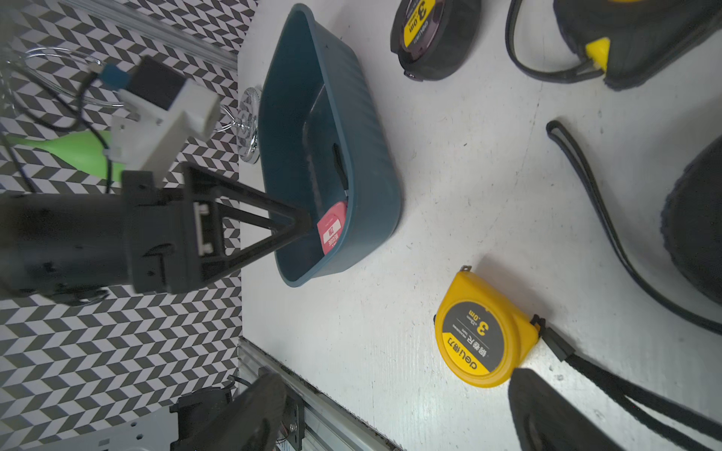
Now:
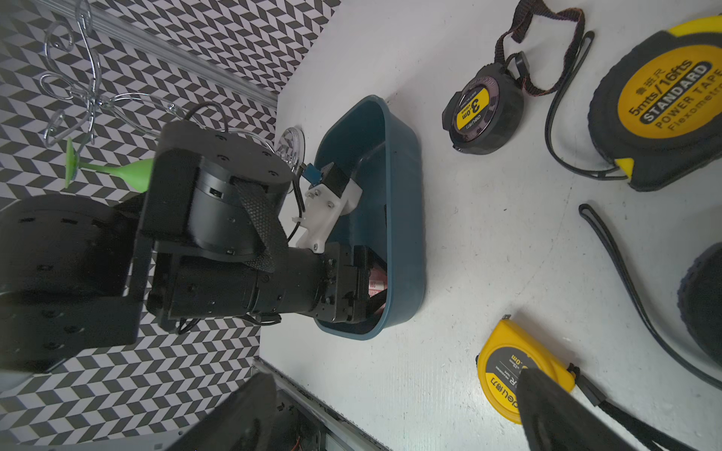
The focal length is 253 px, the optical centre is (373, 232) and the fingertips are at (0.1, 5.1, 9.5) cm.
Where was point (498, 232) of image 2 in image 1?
[458, 173]
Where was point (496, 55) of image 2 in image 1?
out of view
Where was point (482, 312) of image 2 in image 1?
[443, 267]
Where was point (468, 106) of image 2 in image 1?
[415, 14]
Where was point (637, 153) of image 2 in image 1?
[613, 31]
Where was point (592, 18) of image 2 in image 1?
out of view
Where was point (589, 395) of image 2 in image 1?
[555, 350]
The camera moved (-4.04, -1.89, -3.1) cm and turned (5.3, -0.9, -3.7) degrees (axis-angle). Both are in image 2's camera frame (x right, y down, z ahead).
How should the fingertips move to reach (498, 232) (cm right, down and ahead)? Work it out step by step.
Same point in image 1: (458, 173)
Lens distortion: small
Without the rotation = (458, 173) rotated by (-5.3, 0.9, 3.7) degrees = (464, 203)
Parallax in x = 464 - 498 = -34 px
Pixels from centre = 464 - 373 = 91 px
Depth = (focal length · move right - pixels from centre · move ahead) / parallax = (253 · (-4.04) - 91 · (-3.1)) / (-34) = (-1022.12 - (-282.1)) / (-34) = -740.02 / (-34) = 21.8 cm
Right of the camera = (x - centre x) · depth / focal length = (498 - 373) · 21.8 / 253 = 10.8 cm
Down from the camera = (y - centre y) · depth / focal length = (232 - 232) · 21.8 / 253 = 0.0 cm
Offset = (right, down, depth) - fingertips = (10.8, 0.0, 21.8) - (0.1, 5.1, 9.5) = (10.7, -5.1, 12.3) cm
Would closing now pinch that exact spot? no
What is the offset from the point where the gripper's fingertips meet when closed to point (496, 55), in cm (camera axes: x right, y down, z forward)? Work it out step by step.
Same point in image 1: out of view, so can't triangulate
Estimated depth ≈ 22.2 cm
Right of the camera ≈ 10.7 cm
Down from the camera ≈ -14.7 cm
Offset = (right, down, depth) - fingertips = (10.7, -14.7, 22.2) - (0.1, 5.1, 9.5) = (10.6, -19.8, 12.7) cm
Would closing now pinch that exact spot? no
